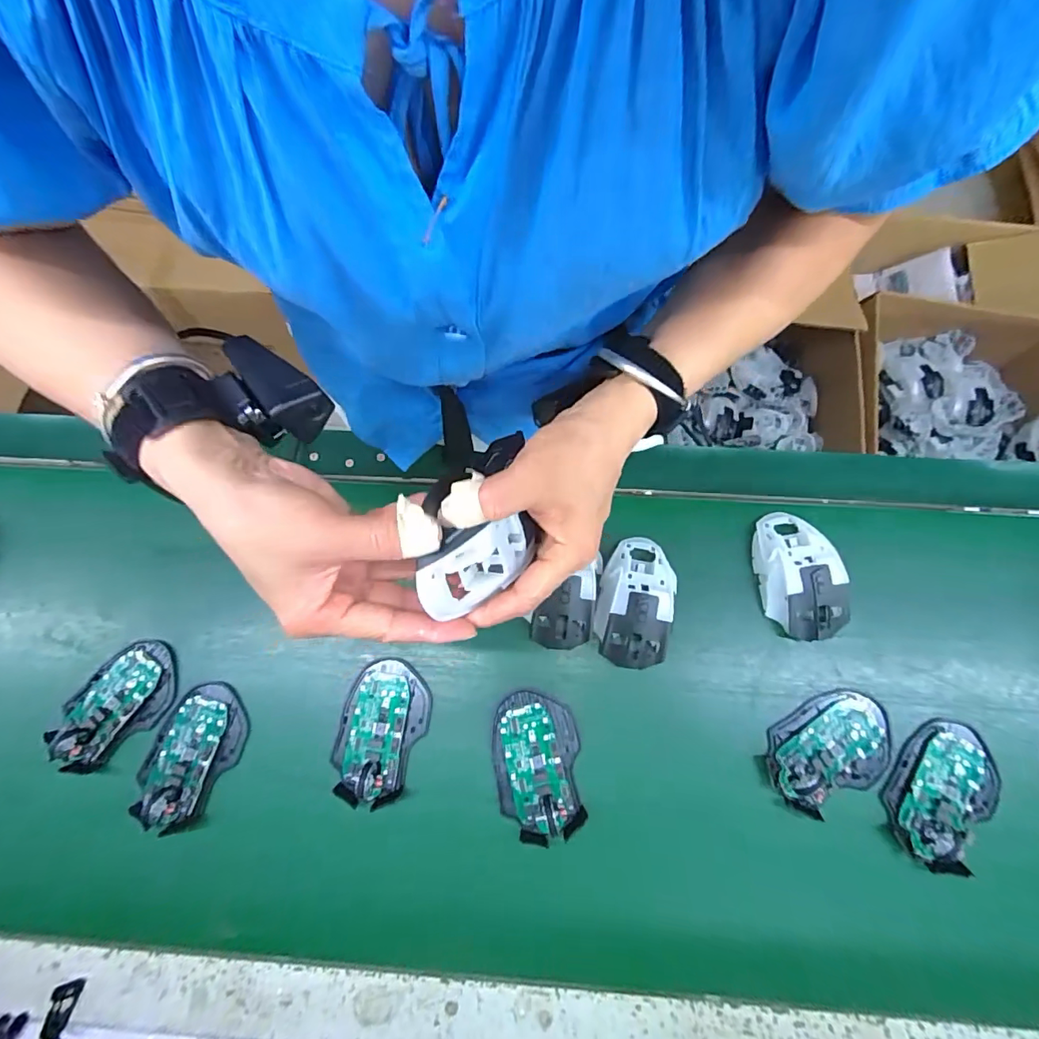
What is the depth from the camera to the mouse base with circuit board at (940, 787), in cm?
40.1
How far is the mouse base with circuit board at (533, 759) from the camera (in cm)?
41.2
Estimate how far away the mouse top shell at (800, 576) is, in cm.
44.7
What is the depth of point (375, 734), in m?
0.412
